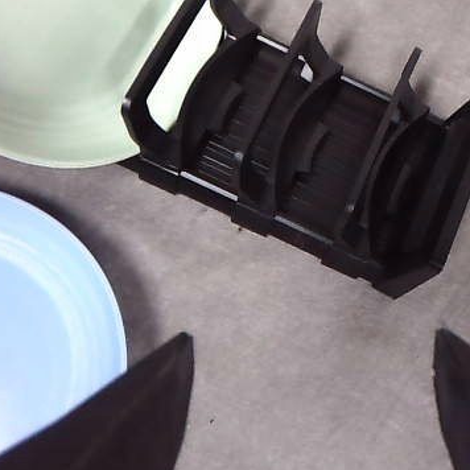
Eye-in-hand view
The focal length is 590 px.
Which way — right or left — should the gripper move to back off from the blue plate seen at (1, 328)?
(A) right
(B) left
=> (A)
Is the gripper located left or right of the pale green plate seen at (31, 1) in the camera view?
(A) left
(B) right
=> (B)
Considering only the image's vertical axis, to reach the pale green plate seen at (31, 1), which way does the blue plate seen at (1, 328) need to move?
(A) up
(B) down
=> (A)
